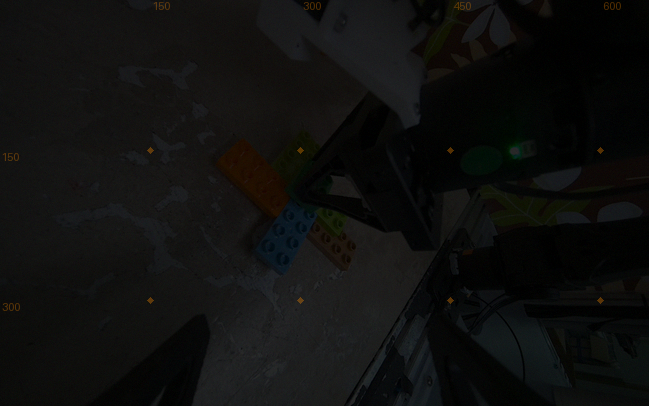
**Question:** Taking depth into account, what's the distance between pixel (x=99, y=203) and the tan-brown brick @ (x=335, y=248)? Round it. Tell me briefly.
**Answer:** They're about 0.18 m apart.

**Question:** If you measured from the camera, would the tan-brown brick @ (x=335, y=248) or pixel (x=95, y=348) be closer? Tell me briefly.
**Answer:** Pixel (x=95, y=348) is closest.

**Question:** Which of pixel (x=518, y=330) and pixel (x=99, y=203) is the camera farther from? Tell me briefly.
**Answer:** That's pixel (x=518, y=330).

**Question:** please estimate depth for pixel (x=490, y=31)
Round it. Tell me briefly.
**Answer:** Maybe 0.50 m.

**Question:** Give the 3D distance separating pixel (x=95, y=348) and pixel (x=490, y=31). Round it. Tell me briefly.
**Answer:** It comes to 0.75 m.

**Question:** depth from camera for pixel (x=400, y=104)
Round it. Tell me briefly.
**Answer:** I'd say 0.10 m.

